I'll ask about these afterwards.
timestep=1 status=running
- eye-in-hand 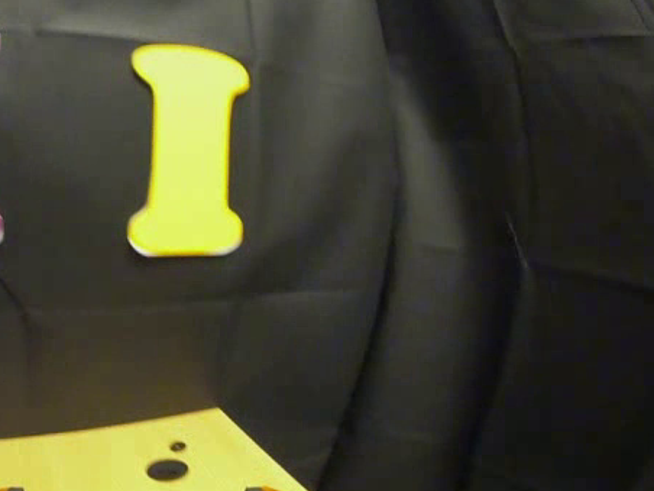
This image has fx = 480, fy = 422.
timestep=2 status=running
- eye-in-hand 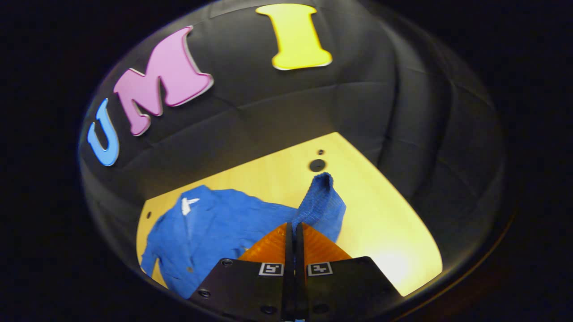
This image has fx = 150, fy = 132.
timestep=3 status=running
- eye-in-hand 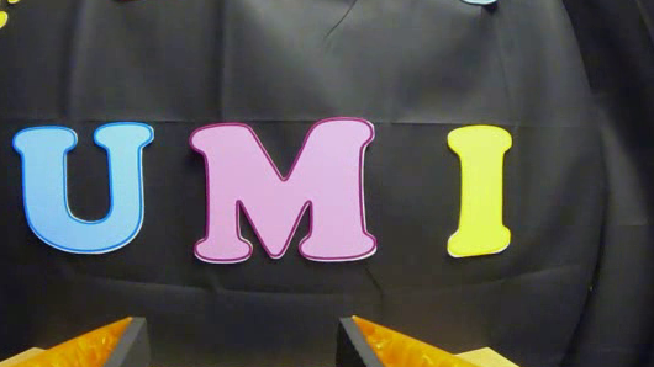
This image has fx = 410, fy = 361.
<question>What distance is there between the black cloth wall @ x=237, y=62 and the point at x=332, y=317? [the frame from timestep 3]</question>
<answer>630 mm</answer>
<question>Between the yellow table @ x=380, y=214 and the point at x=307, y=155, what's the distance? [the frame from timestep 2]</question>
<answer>308 mm</answer>
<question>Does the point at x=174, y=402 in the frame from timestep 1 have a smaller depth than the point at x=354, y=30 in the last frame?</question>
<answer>yes</answer>
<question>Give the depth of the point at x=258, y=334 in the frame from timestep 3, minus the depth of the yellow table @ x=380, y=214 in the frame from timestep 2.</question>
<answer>534 mm</answer>
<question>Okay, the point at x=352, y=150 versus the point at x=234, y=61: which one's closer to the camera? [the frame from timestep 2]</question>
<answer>the point at x=234, y=61</answer>
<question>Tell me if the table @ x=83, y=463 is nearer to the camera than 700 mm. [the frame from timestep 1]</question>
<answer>yes</answer>
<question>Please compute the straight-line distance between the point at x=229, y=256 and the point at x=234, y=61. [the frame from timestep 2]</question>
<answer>536 mm</answer>
